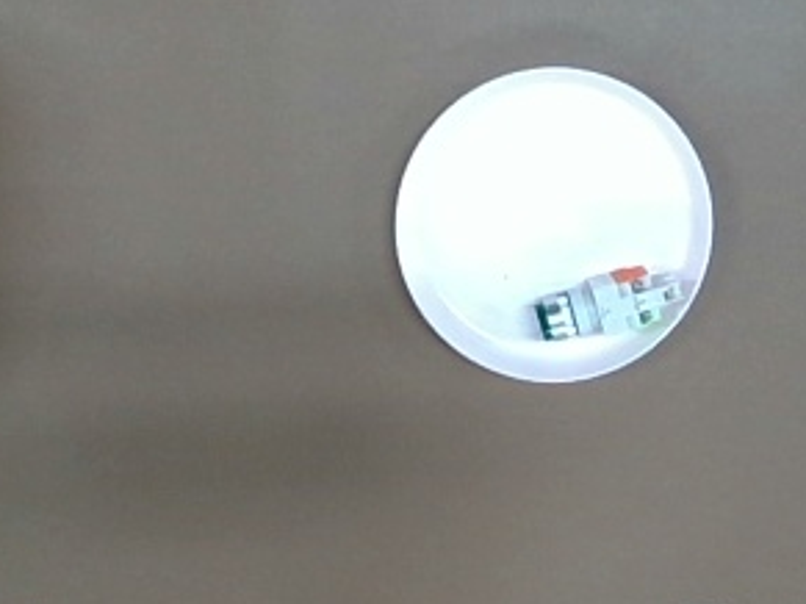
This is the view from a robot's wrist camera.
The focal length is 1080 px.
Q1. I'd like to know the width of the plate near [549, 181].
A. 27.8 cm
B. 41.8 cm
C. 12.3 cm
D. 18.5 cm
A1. D

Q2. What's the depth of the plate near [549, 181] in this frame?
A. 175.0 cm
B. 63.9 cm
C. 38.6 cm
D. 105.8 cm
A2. B

